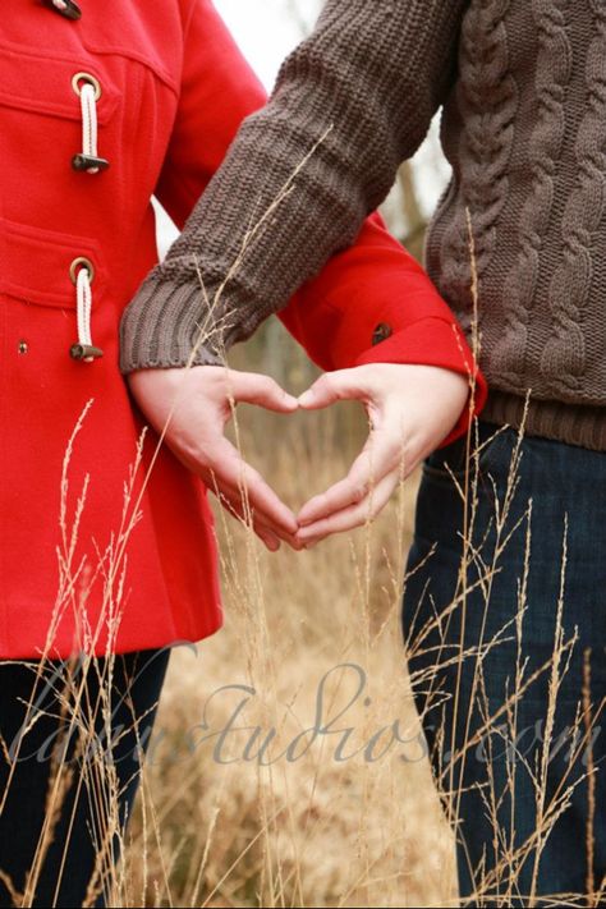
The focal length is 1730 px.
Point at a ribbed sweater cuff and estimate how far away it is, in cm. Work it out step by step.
Pixel: (169, 329)
Endpoints: (120, 329), (217, 329)
Apparent size = 217 - 120 = 97 px
Physical size ~ 8.0 cm
Depth = focal length * physical size / apparent size = 1730 * 8.0 / 97 = 142.7 cm
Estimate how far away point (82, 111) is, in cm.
135.5
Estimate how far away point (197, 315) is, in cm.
145.1
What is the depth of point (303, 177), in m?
1.478
